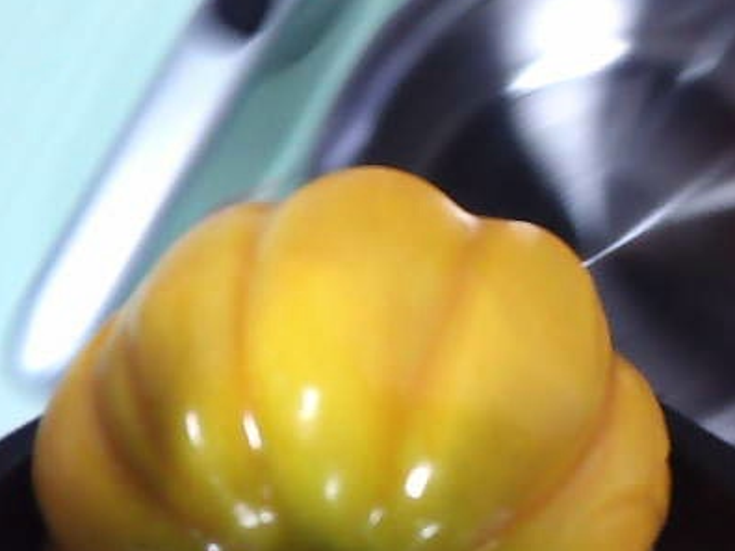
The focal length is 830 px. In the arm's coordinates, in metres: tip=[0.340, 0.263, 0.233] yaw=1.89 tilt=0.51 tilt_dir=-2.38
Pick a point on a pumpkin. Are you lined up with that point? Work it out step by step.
Pumpkin: pixel (355, 427)
Where the gripper would land: (359, 430)
Error right in the picture ≈ 0.009 m
Error up in the picture ≈ 0.007 m
Picture right, in the arm's axes = (cos(yaw), sin(yaw)) = (cos(1.89), sin(1.89)) = (-0.314, 0.949)
Picture up, in the arm's axes = (-sin(yaw), cos(yaw)) = (-0.949, -0.314)
Move = error right × picture right + error up × picture up = 0.009 × (-0.314, 0.949) + 0.007 × (-0.949, -0.314) = (-0.009, 0.006) m
Target = tip + move = (0.340, 0.263) + (-0.009, 0.006) = (0.331, 0.269) m
Distance to move = √((-0.009)² + 0.006²) = 0.011 m
Lined up (within 0.02 m)? 0.011 < 0.02, so yes
